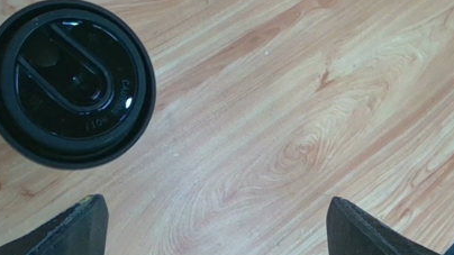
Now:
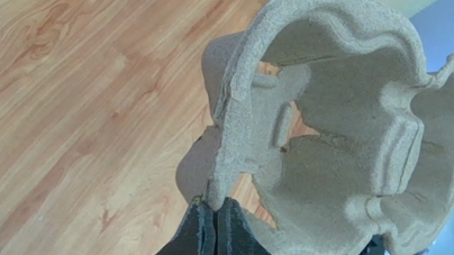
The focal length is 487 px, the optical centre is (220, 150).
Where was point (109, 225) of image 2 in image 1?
[326, 87]
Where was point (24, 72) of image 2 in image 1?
out of view
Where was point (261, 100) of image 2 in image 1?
out of view
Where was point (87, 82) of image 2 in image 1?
out of view
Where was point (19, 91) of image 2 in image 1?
out of view
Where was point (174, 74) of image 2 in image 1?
out of view
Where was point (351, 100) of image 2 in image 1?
out of view
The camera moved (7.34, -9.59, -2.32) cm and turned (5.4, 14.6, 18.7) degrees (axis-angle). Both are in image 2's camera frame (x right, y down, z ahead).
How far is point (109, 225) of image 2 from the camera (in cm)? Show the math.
In image 1: (326, 87)
Lens distortion: small
Corrected for the turn = (326, 87) rotated by (-5.4, -14.6, -18.7) degrees = (184, 123)
Parallax in y = 123 − 225 = -102 px
Pixels from centre = 123 − 150 = -27 px
Depth = (focal length × move down − pixels from centre × move ahead) ÷ parallax = (487 × (-9.59) − (-27) × (-2.32)) ÷ (-102) = (-4670.33 − 62.64) ÷ (-102) = -4732.97 ÷ (-102) = 46.4 cm
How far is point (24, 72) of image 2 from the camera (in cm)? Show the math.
In image 1: out of view, so can't triangulate
Depth ≈ 47.0 cm
